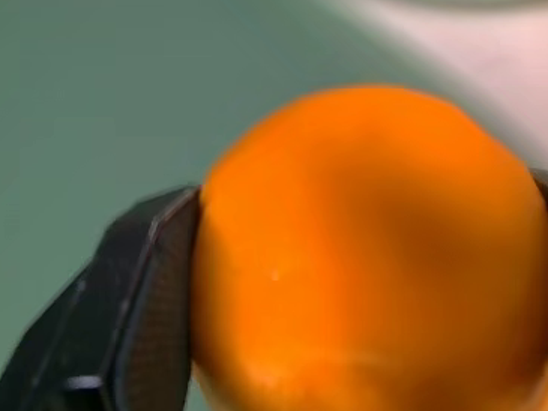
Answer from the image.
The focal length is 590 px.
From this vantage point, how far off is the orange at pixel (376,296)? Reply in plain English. In camera coordinates, the orange at pixel (376,296) has a depth of 0.076 m.
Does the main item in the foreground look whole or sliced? Whole
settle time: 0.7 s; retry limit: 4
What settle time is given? 0.7 s
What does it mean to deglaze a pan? Loosen browned bits with liquid
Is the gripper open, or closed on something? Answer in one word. Closed
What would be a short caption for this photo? Round orange object between black gripper fingers
